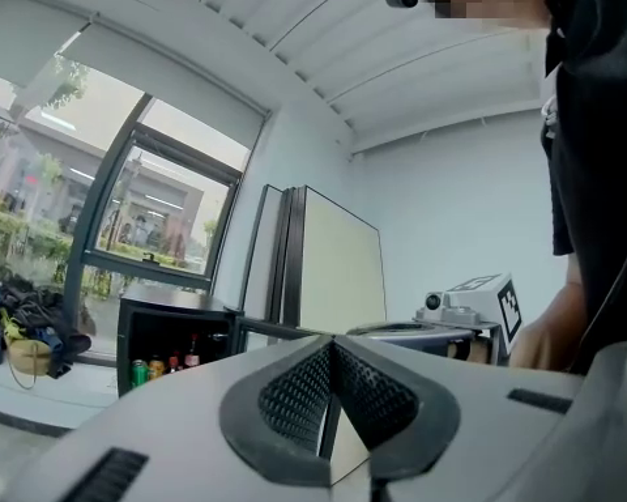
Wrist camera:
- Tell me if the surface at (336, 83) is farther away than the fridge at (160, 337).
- yes
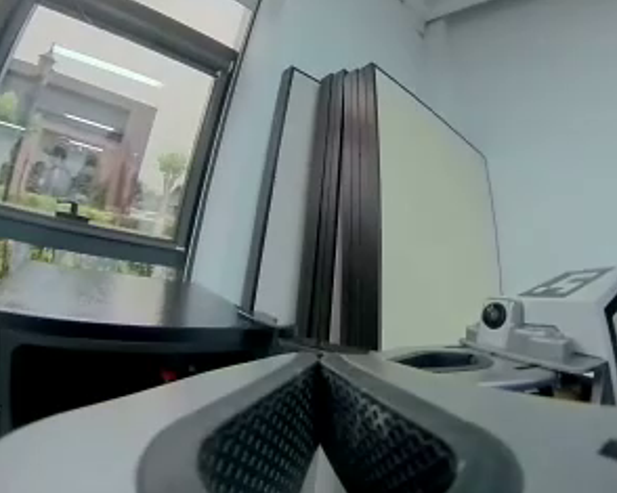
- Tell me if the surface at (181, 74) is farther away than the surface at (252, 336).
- yes
